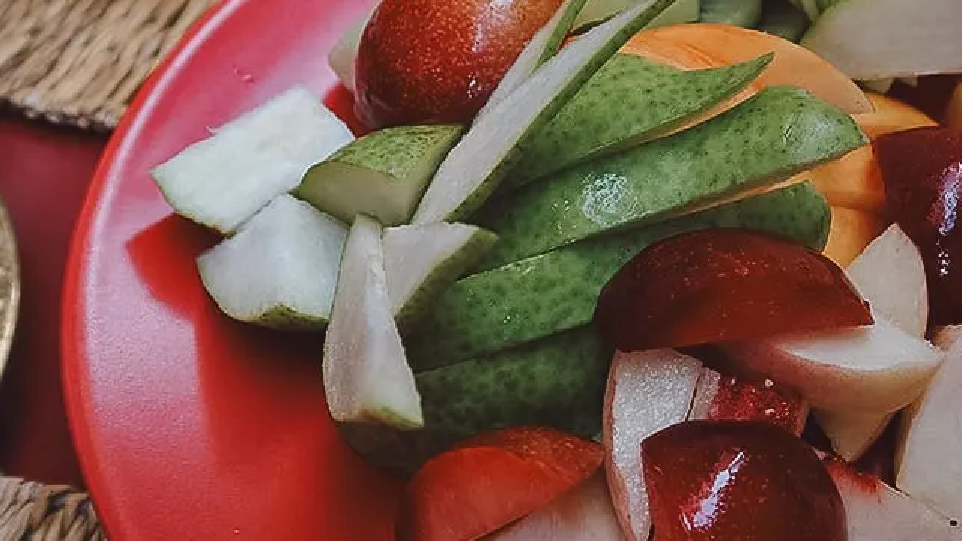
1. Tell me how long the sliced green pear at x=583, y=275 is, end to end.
8.2 centimeters
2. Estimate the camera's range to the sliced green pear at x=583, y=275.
29.2 centimeters
